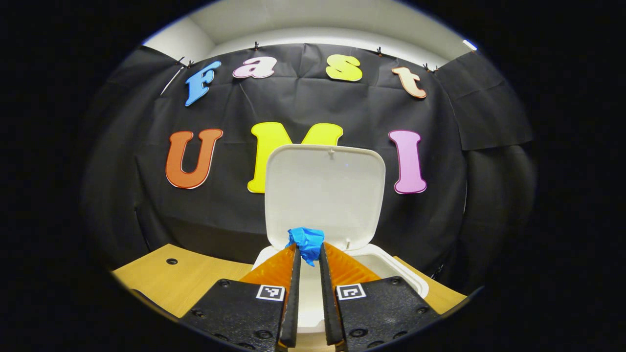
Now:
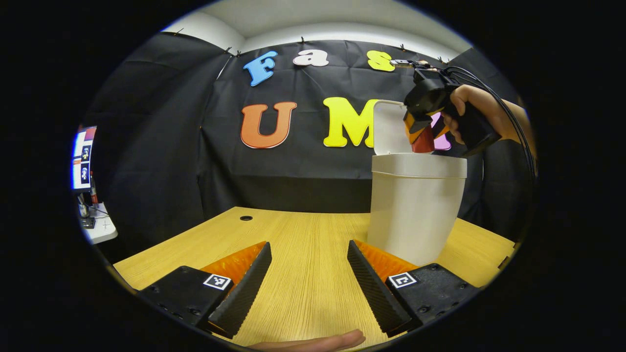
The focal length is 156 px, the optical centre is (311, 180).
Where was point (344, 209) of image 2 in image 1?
hidden
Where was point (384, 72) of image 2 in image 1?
[345, 82]
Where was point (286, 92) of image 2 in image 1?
[216, 115]
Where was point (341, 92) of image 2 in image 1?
[278, 115]
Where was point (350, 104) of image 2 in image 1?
[286, 132]
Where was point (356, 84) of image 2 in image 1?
[302, 102]
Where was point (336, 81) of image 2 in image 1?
[275, 99]
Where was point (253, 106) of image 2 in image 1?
[180, 134]
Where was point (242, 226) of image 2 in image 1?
[165, 271]
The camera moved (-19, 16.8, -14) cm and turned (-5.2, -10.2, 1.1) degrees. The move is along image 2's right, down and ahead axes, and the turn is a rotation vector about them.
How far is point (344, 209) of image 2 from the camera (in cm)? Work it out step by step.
Same point in image 1: hidden, so can't triangulate
Depth by eye: about 69.5 cm
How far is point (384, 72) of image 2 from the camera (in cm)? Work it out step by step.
Same point in image 1: (345, 82)
Lens distortion: too large to triangulate
Depth by eye: about 66.7 cm
